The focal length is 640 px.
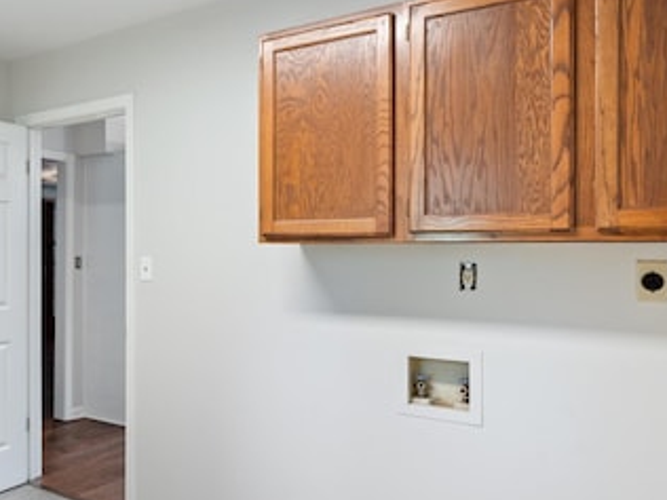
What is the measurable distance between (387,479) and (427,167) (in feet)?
3.96

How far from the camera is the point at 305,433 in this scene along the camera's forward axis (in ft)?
8.84

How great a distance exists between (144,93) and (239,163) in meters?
0.70

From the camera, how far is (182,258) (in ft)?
9.76

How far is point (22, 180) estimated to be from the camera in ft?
11.3

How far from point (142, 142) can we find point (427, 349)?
167cm

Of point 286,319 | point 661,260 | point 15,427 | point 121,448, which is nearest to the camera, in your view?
point 661,260

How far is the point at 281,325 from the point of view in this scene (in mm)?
2731

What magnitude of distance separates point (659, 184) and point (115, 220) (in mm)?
3939

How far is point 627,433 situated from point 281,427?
1250 millimetres

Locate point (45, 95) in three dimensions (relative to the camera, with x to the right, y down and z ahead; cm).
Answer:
(-163, -88, 341)

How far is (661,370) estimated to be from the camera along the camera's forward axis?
2130 mm

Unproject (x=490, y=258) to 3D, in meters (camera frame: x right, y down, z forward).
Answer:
(0.51, 0.03, 2.33)

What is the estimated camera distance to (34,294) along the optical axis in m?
3.55

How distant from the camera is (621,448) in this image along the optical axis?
2178 millimetres

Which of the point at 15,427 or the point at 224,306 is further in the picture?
the point at 15,427

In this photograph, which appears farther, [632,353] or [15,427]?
[15,427]

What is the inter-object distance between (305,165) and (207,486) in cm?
158

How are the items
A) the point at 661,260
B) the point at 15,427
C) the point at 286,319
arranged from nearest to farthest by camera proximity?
1. the point at 661,260
2. the point at 286,319
3. the point at 15,427

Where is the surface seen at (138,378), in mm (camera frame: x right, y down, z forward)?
(-978, 643, 3115)

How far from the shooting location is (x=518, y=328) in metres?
2.31

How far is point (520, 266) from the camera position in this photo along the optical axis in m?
2.29

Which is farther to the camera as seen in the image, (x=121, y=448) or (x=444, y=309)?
(x=121, y=448)
